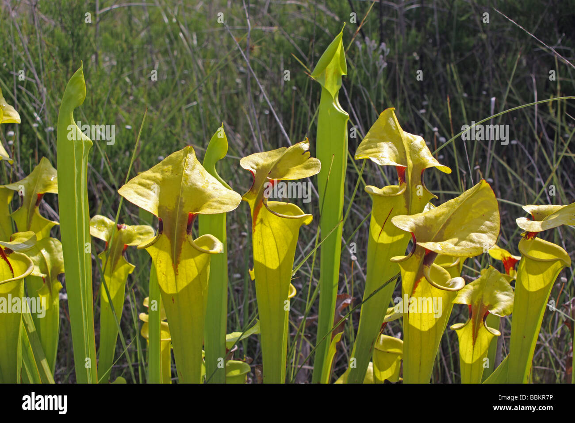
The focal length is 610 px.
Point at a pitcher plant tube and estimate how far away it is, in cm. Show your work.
Position in the image: (331, 187)
Opposite edges: (320, 380), (343, 32)
Span in the image = √((343 - 320)² + (380 - 32)²) = 349 px
Physical span ≈ 45.7 cm
Distance from the camera = focal length × physical span / span in the image = 610 × 45.7 / 349 = 79.9 cm
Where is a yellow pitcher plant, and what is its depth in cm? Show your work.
Position in the image: (276, 244)
Opposite edges: (270, 381), (281, 148)
Span in the image = √((281 - 270)² + (381 - 148)²) = 233 px
Physical span ≈ 30.2 cm
Distance from the camera = focal length × physical span / span in the image = 610 × 30.2 / 233 = 79.1 cm
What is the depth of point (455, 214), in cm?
70.3
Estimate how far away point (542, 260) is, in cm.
75.6
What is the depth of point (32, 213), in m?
0.871
